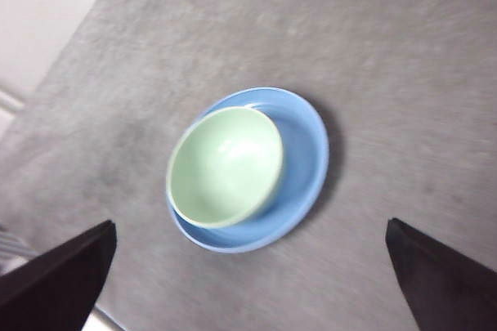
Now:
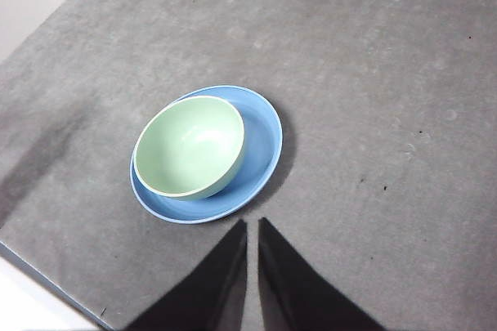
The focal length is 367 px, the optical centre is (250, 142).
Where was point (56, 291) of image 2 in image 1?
[110, 323]
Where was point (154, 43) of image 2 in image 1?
[182, 42]
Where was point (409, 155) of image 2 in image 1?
[487, 156]
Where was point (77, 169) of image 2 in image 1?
[118, 190]
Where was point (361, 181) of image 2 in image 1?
[429, 192]
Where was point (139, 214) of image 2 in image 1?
[181, 238]
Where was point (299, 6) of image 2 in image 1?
out of view
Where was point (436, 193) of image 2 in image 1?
out of view
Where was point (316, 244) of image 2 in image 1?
[379, 274]
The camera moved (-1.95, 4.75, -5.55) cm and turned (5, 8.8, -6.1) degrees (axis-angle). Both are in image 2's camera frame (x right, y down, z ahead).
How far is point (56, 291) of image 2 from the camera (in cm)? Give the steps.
In image 1: (110, 323)
Lens distortion: small
Corrected for the turn = (110, 323) rotated by (-5, -8.8, 6.1) degrees = (8, 360)
Shift in y = 360 − 291 = 69 px
Pixels from centre = 360 − 142 = 218 px
Depth = (focal length × move down − pixels from centre × move ahead) / shift = (367 × 4.75 − 218 × (-5.55)) / 69 = (1743.25 − (-1209.9)) / 69 = 2953.15 / 69 = 42.8 cm
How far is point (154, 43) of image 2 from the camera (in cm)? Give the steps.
In image 1: (182, 42)
Lens distortion: small
Corrected for the turn = (182, 42) rotated by (-5, -8.8, 6.1) degrees = (133, 63)
Shift in x = 133 − 154 = -21 px
Pixels from centre = 133 − 250 = -117 px
Depth = (focal length × move right − pixels from centre × move ahead) / shift = (367 × (-1.95) − (-117) × (-5.55)) / (-21) = (-715.65 − 649.35) / (-21) = -1365 / (-21) = 65.0 cm
